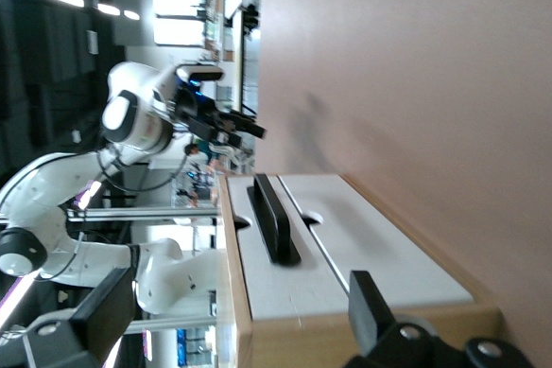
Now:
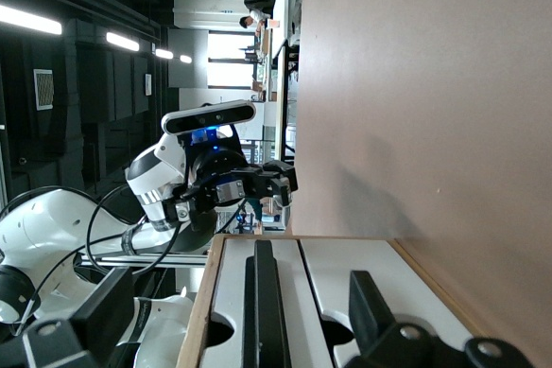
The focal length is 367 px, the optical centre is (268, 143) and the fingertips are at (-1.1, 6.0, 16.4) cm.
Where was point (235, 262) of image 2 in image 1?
[239, 190]
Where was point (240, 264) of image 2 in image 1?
[243, 191]
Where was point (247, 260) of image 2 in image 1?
[247, 188]
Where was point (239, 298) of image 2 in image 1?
[248, 208]
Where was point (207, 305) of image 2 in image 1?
[231, 211]
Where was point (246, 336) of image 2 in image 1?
[261, 224]
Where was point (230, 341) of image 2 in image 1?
[250, 227]
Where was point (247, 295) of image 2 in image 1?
[253, 206]
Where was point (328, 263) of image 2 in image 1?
[300, 188]
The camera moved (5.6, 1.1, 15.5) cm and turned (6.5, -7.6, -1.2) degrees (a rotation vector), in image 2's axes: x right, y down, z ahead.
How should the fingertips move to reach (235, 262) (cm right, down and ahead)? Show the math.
Same point in image 1: (239, 190)
Lens distortion: small
Without the rotation = (239, 190) rotated by (-6.5, 7.6, 1.2) degrees = (286, 233)
Shift in x = 286 - 235 = 51 px
Pixels from centre = 286 - 268 = 18 px
Depth = (focal length * move right - pixels from centre * move ahead) / shift = (367 * 5.6 - 18 * 15.5) / 51 = (2055.2 - 279) / 51 = 1776.2 / 51 = 34.8 cm
Right of the camera = (x - centre x) * depth / focal length = (235 - 268) * 34.8 / 367 = -3.1 cm
Down from the camera = (y - centre y) * depth / focal length = (262 - 143) * 34.8 / 367 = 11.3 cm
From the fingertips = (right, down, depth) - fingertips = (-3.1, 11.3, 34.8) - (-1.1, 6.0, 16.4) = (-2.0, 5.3, 18.4) cm
Between the fingers? no
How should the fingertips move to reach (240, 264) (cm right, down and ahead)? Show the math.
Same point in image 1: (243, 191)
Lens distortion: small
Without the rotation = (243, 191) rotated by (-6.5, 7.6, 1.2) degrees = (290, 234)
Shift in x = 290 - 240 = 50 px
Pixels from centre = 290 - 268 = 22 px
Depth = (focal length * move right - pixels from centre * move ahead) / shift = (367 * 5.6 - 22 * 15.5) / 50 = (2055.2 - 341) / 50 = 1714.2 / 50 = 34.3 cm
Right of the camera = (x - centre x) * depth / focal length = (240 - 268) * 34.3 / 367 = -2.6 cm
Down from the camera = (y - centre y) * depth / focal length = (264 - 143) * 34.3 / 367 = 11.3 cm
From the fingertips = (right, down, depth) - fingertips = (-2.6, 11.3, 34.3) - (-1.1, 6.0, 16.4) = (-1.5, 5.3, 17.9) cm
Between the fingers? no
